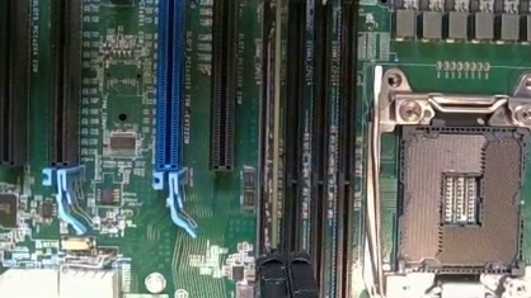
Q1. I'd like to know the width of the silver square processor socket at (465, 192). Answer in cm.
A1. Around 4.8 cm

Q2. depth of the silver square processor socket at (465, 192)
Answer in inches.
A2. Around 7.8 in

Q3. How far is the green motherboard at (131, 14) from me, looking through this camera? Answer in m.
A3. Around 0.197 m

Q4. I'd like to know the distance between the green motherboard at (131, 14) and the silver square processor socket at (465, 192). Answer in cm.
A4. Around 15.0 cm

